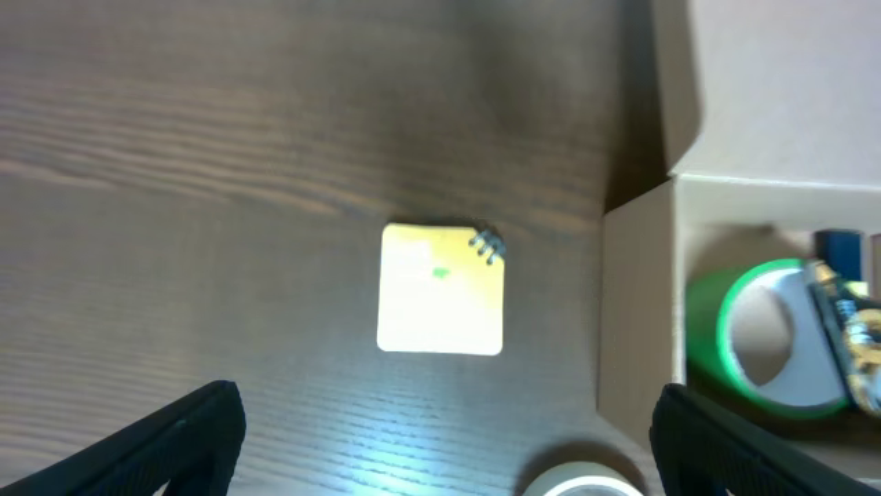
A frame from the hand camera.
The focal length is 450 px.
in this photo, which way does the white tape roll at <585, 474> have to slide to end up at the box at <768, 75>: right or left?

right

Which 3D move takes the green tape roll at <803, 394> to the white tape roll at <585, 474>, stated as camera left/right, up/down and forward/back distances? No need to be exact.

5 inches to the left / 2 inches down / 0 inches forward

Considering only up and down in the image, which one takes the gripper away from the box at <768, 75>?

down

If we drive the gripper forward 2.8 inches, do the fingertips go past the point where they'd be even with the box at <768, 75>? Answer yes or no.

no

